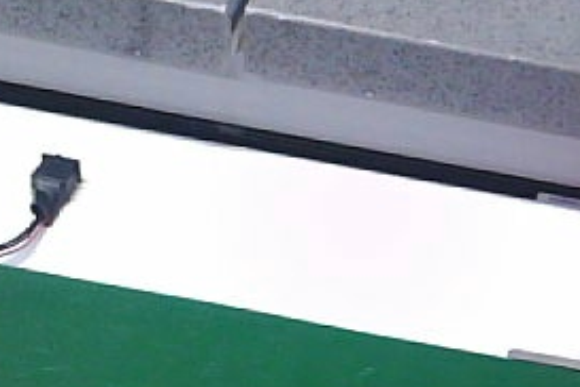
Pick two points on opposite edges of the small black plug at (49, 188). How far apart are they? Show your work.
Physical size ~ 3.6 cm
Endpoints: (34, 214), (68, 157)
Apparent size = sqrt((68 - 34)**2 + (214 - 157)**2) = 66 px
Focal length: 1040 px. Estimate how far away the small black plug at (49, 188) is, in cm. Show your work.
Depth = focal length * physical size / apparent size = 1040 * 3.6 / 66 = 56.7 cm
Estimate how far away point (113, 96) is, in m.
0.595
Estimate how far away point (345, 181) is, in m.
0.581
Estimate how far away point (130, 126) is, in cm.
60.0
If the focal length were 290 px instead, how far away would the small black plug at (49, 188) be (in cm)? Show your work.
Depth = focal length * physical size / apparent size = 290 * 3.6 / 66 = 15.8 cm
